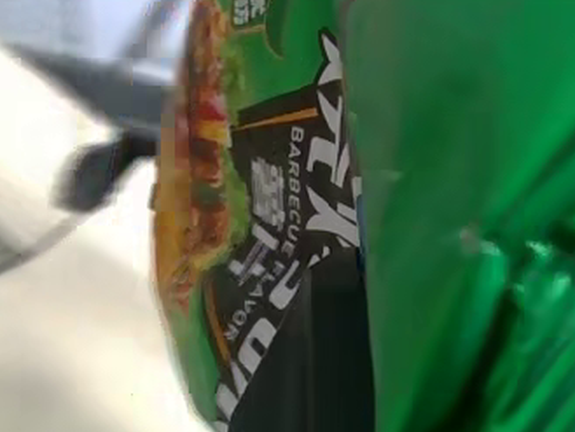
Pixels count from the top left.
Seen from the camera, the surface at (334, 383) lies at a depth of seven centimetres.
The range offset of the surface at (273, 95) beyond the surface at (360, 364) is five centimetres.
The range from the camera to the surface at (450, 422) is seven centimetres.
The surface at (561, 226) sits six centimetres from the camera.
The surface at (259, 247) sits thirteen centimetres from the camera.
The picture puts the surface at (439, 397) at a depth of seven centimetres.
